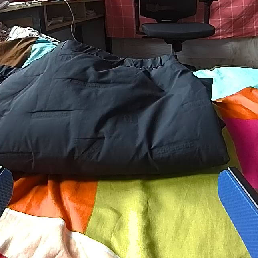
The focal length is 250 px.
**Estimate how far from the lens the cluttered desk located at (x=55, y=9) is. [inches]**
46.4 in

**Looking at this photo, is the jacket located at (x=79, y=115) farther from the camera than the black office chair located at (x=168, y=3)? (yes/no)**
no

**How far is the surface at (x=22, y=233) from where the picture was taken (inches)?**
10.6 in

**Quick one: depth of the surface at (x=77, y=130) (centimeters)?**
33.1 cm

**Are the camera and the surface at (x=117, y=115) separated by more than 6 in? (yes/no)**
yes

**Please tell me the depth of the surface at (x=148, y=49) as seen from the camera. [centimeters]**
211.1 cm

